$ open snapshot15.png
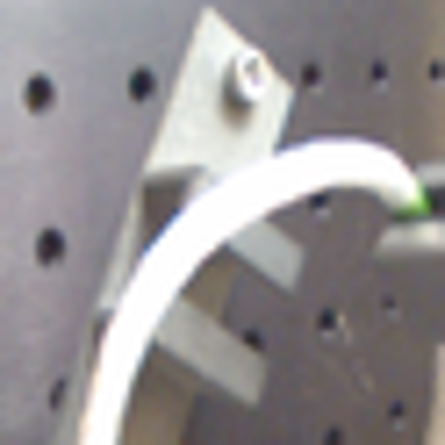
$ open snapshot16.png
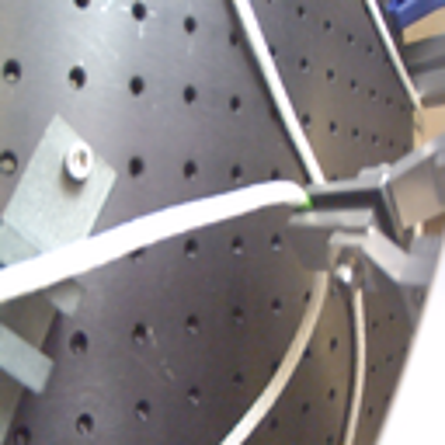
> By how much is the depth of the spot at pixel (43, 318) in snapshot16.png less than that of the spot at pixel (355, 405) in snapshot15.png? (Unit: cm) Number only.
8.4
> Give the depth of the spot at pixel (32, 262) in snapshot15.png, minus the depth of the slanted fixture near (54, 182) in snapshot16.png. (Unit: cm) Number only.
3.5
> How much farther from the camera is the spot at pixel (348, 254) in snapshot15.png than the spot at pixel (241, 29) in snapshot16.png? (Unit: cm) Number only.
2.8
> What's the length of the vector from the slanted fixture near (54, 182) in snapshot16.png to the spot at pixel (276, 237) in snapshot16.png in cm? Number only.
11.0
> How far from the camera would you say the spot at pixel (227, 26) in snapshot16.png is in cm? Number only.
16.1
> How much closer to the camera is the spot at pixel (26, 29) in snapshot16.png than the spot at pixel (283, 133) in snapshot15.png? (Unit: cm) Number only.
7.5
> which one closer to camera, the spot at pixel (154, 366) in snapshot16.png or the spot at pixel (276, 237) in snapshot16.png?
spot at pixel (154, 366) in snapshot16.png
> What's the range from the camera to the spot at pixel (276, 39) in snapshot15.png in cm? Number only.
18.2
